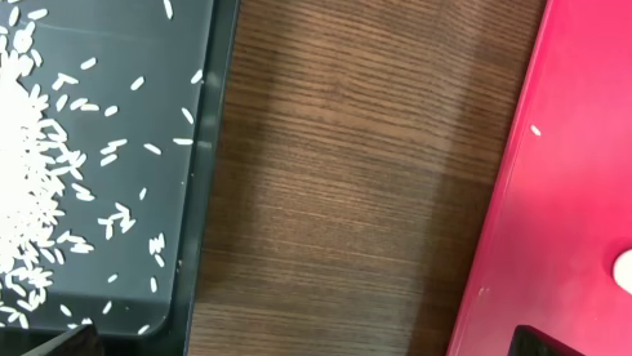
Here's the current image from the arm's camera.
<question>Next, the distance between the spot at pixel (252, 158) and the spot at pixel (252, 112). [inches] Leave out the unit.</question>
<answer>0.7</answer>
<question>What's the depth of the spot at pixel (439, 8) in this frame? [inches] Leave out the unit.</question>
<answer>7.0</answer>
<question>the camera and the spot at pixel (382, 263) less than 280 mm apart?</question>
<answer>Yes</answer>
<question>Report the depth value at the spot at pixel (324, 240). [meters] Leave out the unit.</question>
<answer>0.189</answer>
